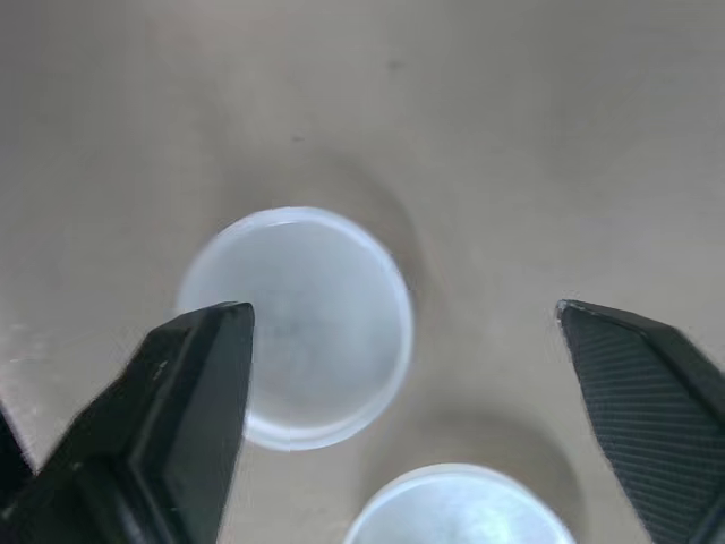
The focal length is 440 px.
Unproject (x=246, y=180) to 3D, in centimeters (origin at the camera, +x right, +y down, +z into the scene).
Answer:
(-3.5, -2.7, 13.0)

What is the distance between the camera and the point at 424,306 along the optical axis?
12.6 cm

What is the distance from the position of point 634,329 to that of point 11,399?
0.573ft

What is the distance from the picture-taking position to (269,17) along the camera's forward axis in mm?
130

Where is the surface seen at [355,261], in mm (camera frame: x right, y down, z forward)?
(-2, -3, 126)

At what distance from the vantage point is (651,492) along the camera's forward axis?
7.0 cm

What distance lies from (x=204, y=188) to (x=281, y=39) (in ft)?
0.164

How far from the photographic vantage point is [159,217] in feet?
0.435

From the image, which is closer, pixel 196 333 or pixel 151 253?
pixel 196 333

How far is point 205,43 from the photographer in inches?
5.20

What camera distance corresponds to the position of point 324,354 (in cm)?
12.6

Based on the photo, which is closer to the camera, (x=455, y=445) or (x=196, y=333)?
(x=196, y=333)

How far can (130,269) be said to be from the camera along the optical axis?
5.26 inches

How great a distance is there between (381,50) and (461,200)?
4.9 cm

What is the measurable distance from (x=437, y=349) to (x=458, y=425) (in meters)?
0.022

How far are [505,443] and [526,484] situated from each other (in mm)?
12

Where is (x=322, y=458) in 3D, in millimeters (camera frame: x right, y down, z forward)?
(-12, 53, 127)

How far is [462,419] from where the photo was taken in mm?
125

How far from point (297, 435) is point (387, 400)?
2.8 centimetres

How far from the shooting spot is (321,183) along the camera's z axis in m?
0.128
